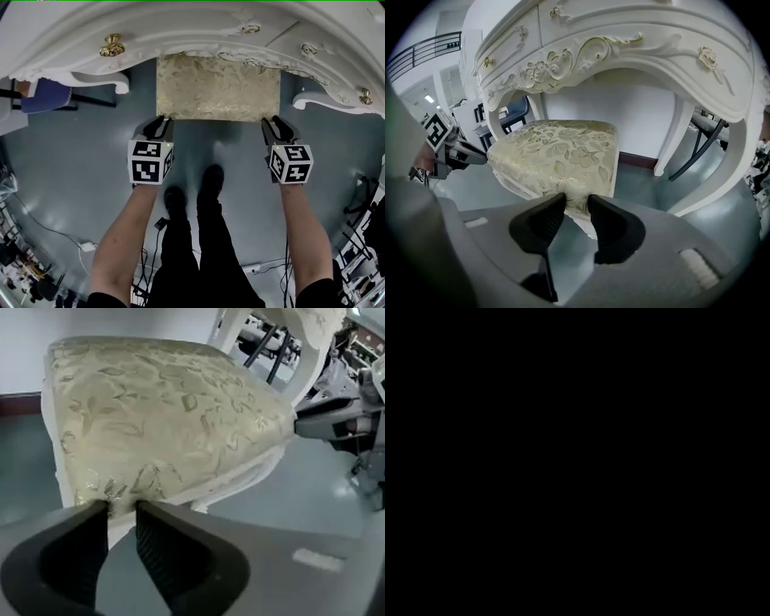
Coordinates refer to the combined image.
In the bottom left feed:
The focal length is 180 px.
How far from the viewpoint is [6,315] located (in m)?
0.20

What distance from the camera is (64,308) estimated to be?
0.959 feet

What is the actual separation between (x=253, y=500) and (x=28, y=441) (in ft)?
2.88

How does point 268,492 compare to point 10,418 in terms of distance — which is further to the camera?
point 268,492

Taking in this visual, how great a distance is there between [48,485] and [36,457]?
0.11 meters

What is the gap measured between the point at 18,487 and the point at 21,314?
50.2 cm

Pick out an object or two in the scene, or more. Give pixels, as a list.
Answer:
- stool (154, 420)

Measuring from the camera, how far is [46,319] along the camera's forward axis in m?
0.28

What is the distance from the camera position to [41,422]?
0.49 meters

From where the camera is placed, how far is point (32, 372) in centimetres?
37.5

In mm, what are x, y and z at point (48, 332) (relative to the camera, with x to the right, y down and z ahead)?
(-381, -362, 316)

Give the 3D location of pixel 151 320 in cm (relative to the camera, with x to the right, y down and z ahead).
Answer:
(-10.4, -47.2, 49.4)

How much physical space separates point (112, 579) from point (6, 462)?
18.27 inches

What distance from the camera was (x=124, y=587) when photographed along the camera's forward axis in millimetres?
427

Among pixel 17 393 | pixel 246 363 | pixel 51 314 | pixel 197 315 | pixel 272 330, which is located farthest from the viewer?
pixel 246 363

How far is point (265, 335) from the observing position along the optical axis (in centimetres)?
75.4

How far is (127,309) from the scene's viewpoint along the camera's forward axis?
16.19 inches
